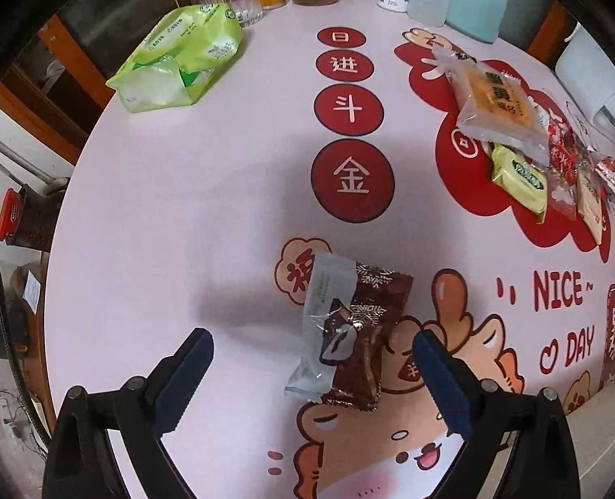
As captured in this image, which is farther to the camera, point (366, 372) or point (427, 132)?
point (427, 132)

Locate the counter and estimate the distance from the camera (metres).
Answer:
(169,198), 0.163 metres

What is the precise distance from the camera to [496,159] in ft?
0.47

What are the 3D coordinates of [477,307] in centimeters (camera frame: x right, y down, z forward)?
(11.1, 3.7, 13.3)

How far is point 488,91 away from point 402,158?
11.3cm

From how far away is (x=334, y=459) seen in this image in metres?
0.12

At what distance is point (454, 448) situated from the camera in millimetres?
109

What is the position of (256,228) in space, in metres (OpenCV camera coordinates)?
(-0.032, -0.013, 0.153)

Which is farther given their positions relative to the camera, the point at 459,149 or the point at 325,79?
the point at 325,79

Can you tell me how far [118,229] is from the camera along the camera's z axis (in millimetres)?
161

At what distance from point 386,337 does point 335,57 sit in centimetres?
25.1

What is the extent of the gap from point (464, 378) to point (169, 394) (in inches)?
4.05

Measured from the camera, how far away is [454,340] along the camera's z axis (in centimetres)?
12.9

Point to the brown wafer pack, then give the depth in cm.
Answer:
(352,332), 12.0 cm

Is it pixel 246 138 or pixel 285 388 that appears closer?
pixel 285 388

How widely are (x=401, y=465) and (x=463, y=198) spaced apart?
0.627 feet

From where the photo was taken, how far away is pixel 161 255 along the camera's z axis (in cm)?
15.3

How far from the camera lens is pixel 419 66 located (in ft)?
0.62

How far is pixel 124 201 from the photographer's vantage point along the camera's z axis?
0.548ft
